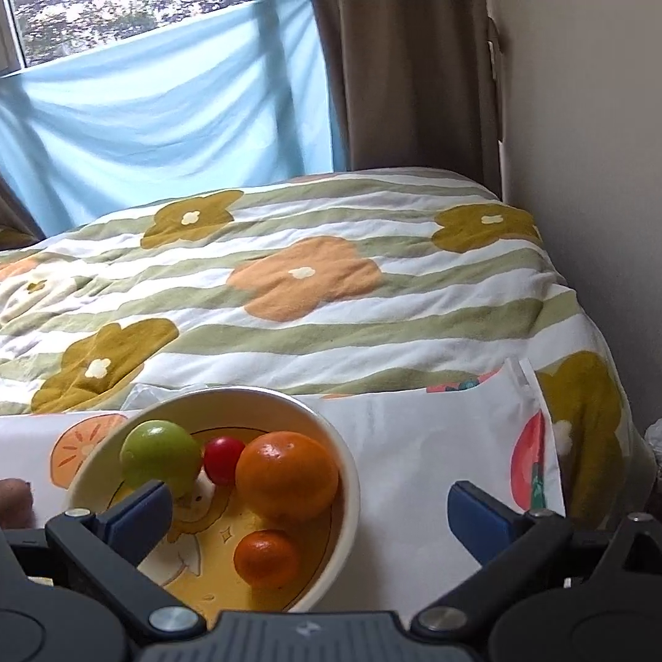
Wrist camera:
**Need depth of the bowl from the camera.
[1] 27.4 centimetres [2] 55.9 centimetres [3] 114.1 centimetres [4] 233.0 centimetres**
[1] 27.4 centimetres

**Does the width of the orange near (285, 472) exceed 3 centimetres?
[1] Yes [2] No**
[1] Yes

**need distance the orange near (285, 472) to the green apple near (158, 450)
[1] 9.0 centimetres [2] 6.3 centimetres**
[1] 9.0 centimetres

